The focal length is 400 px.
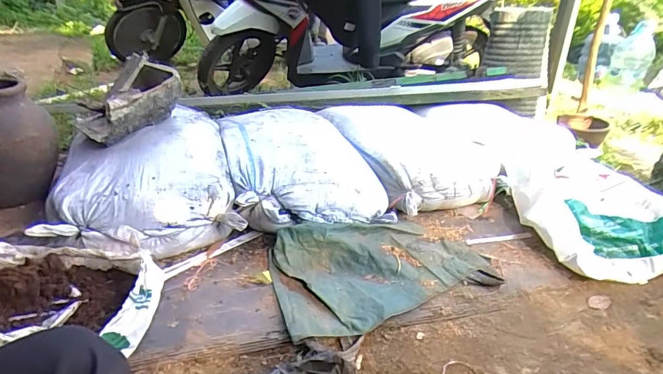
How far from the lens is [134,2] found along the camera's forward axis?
212.8cm

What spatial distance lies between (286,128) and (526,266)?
2.598ft

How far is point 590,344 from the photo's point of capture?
78.6 centimetres

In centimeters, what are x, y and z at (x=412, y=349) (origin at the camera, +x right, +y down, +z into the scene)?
(15.0, 30.0, 75.1)

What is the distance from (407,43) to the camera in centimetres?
218.2

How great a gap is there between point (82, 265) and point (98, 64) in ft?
6.62

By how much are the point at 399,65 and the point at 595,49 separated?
1063 millimetres

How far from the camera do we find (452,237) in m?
1.11

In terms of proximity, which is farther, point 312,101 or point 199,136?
point 312,101

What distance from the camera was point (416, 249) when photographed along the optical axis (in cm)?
101.4

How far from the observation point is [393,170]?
1.18 m

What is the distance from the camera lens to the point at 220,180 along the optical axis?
3.394 ft

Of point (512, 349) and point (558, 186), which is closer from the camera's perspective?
point (512, 349)

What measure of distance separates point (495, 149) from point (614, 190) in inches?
14.17

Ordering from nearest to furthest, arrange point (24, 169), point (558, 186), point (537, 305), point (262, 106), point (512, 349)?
1. point (512, 349)
2. point (537, 305)
3. point (24, 169)
4. point (558, 186)
5. point (262, 106)

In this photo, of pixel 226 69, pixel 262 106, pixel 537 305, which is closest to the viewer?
pixel 537 305

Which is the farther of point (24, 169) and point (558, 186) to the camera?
point (558, 186)

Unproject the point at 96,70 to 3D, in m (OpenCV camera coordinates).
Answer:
(-1.398, -0.693, 2.405)

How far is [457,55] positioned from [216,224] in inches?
78.92

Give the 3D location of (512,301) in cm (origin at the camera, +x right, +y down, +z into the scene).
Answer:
(40.3, 25.3, 90.0)

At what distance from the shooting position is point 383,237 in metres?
1.02

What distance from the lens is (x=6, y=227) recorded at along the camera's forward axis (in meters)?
1.02

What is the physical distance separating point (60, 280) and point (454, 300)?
0.82 meters
